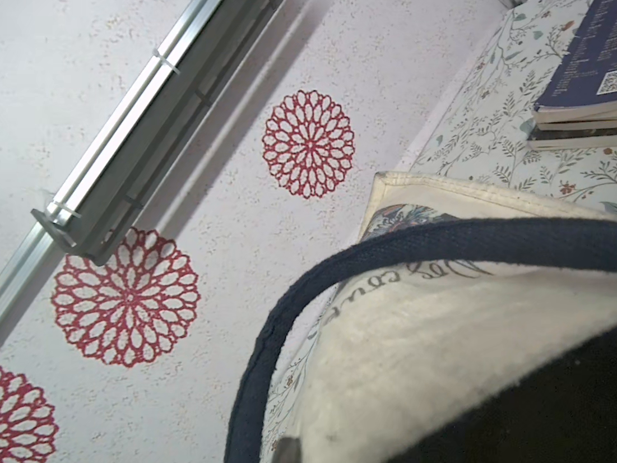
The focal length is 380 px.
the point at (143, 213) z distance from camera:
57 cm
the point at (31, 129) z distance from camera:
51 cm
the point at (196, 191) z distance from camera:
59 cm
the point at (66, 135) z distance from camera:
52 cm
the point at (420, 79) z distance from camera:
71 cm
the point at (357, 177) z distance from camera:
69 cm
